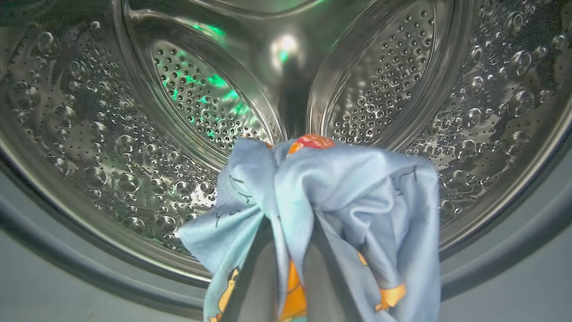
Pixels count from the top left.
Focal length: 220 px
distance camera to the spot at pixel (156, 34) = 0.294 m.
